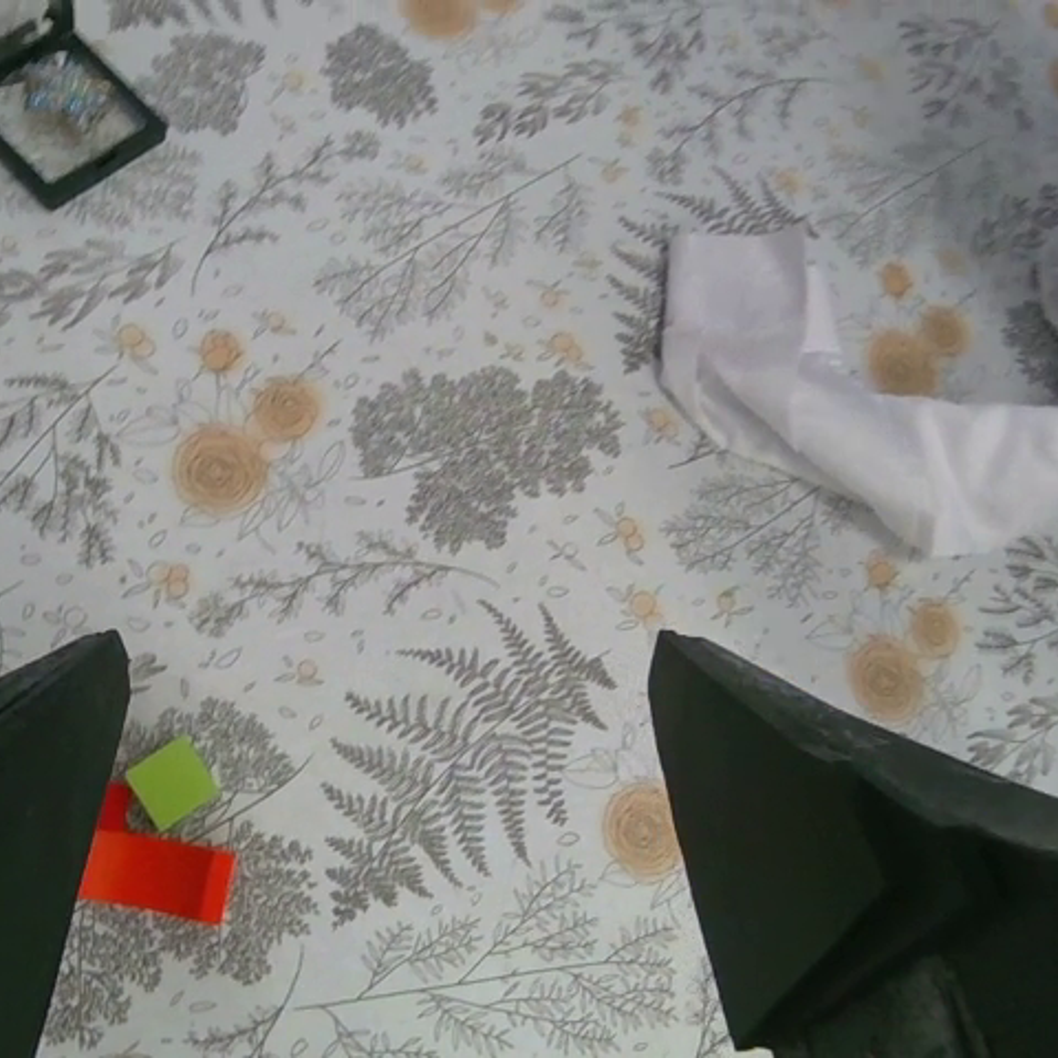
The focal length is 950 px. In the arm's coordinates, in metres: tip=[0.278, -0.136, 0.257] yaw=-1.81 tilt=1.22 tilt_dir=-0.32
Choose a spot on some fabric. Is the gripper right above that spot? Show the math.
Fabric: pixel (239, 413)
Spot straight below the gripper: (254, 787)
Gap right in the picture ≈ -0.016 m
Gap up in the picture ≈ 0.158 m
Picture right, in the arm's axes = (cos(yaw), sin(yaw)) = (cos(-1.81), sin(-1.81)) = (-0.237, -0.972)
Picture up, in the arm's axes = (-sin(yaw), cos(yaw)) = (0.972, -0.237)
Move = gap right · picture right + gap up · picture up = -0.016 · (-0.237, -0.972) + 0.158 · (0.972, -0.237) = (0.157, -0.022) m
Target = tip + move = (0.278, -0.136) + (0.157, -0.022) = (0.435, -0.158) m
Distance to move = √(0.157² + (-0.022)²) = 0.159 m
Lined up (within 0.02 m)? 0.159 ≥ 0.02, so no
